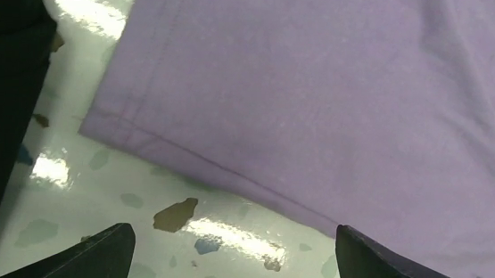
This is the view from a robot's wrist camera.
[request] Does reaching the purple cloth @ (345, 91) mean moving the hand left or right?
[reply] right
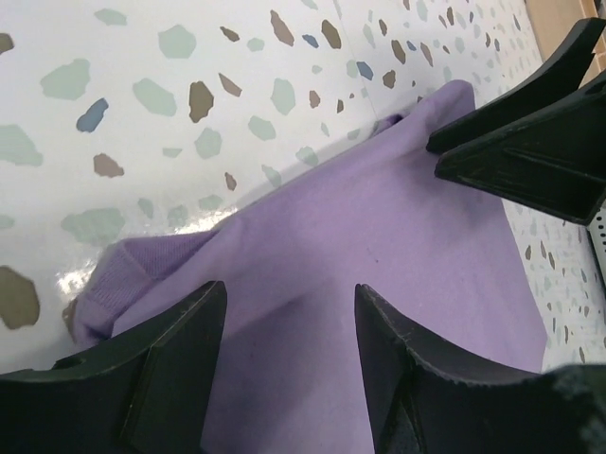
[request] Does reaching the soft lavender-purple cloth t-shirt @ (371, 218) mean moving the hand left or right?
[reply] right
